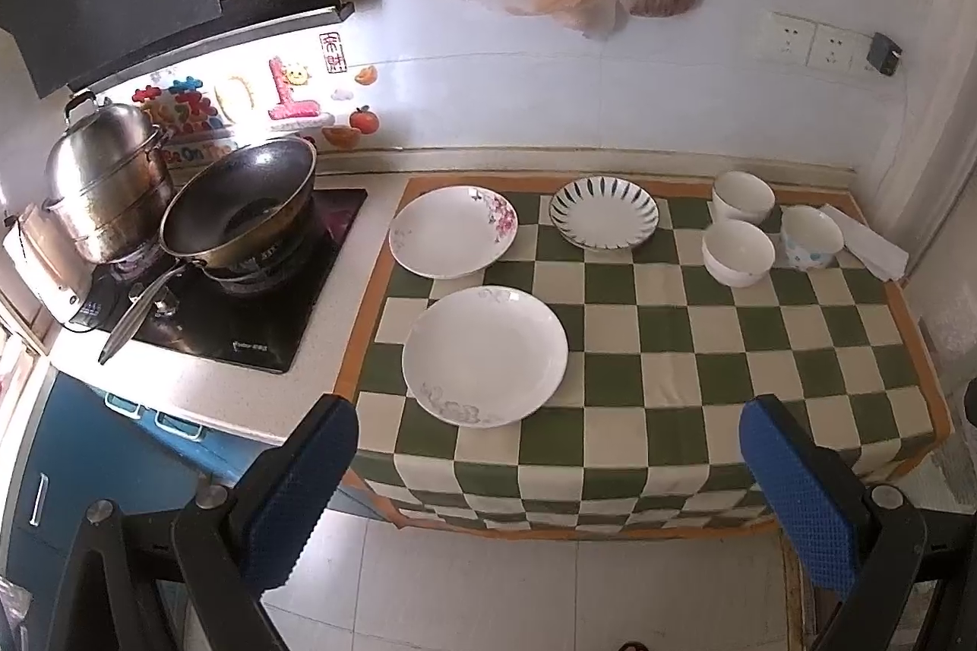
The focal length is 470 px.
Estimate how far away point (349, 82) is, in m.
0.748
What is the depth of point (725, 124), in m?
0.781
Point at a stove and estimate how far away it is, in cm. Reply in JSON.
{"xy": [245, 319], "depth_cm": 63.4}
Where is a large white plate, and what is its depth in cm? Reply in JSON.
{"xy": [486, 356], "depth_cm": 60.4}
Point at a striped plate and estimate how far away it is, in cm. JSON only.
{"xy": [596, 213], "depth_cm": 79.1}
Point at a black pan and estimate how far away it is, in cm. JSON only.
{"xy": [232, 213], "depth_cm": 70.8}
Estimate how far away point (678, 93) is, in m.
0.744
